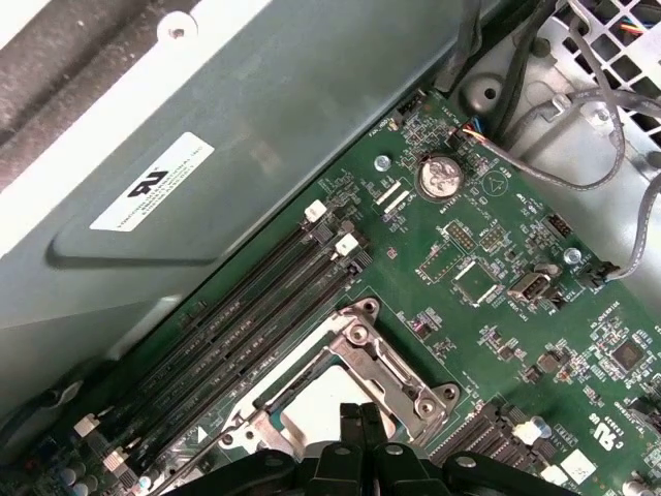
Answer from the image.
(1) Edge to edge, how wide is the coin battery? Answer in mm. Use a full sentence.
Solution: The width across the coin battery works out to 21 mm.
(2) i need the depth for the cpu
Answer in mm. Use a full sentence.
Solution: The z-distance from the camera to the cpu is 188 mm.
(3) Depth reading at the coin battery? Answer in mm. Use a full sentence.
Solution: Seen from the camera, the coin battery lies at a depth of 192 mm.
